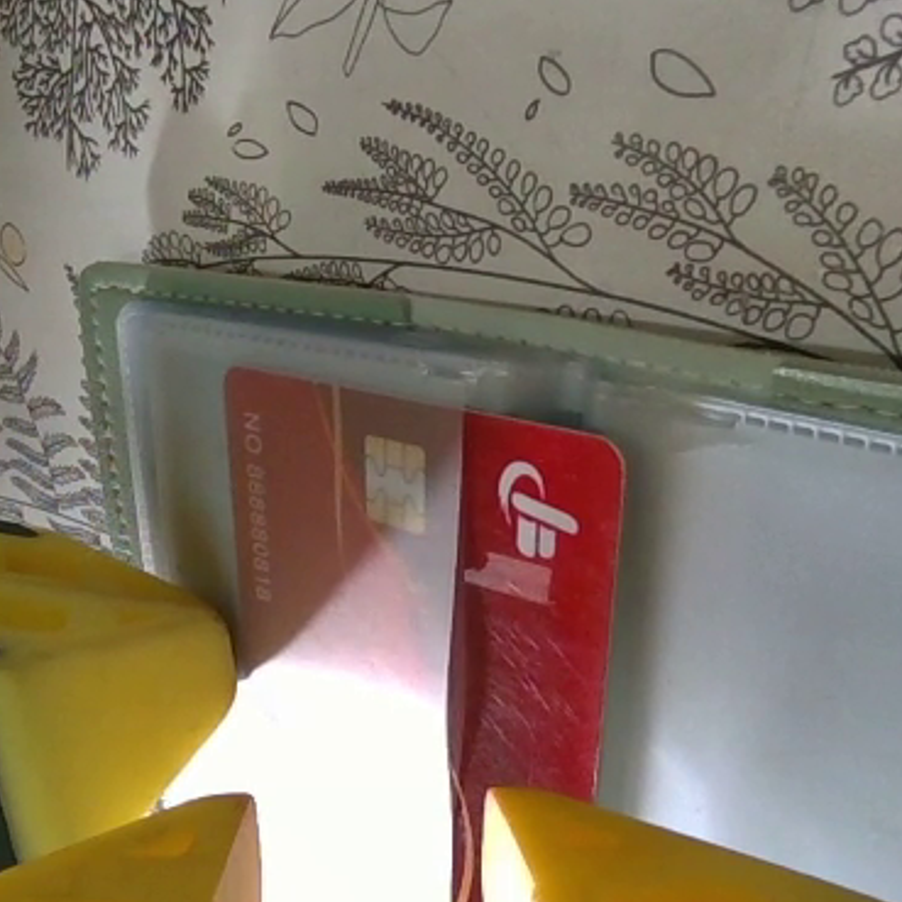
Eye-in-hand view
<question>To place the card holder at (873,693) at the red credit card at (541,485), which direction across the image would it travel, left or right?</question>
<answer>left</answer>
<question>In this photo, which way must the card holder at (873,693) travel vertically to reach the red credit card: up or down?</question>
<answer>up</answer>
